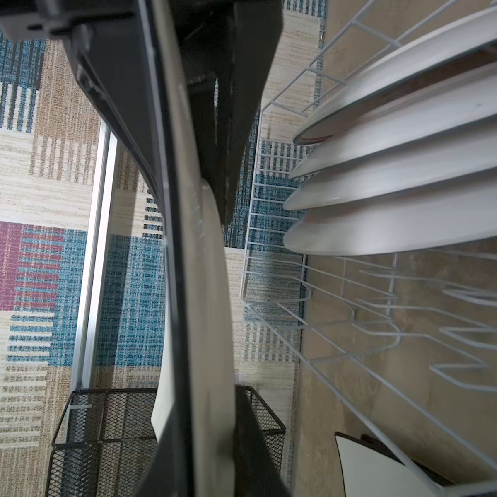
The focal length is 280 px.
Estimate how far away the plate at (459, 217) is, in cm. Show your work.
Real size: about 2.8 cm
Opposite edges: (451, 180), (465, 241)
Apparent size = sqrt((465 - 451)^2 + (241 - 180)^2) = 63 px
Distance from the camera = focal length * real size / apparent size = 280 * 2.8 / 63 = 12.4 cm
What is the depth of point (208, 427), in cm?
6.4
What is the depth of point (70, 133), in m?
0.481
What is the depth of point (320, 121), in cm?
18.7
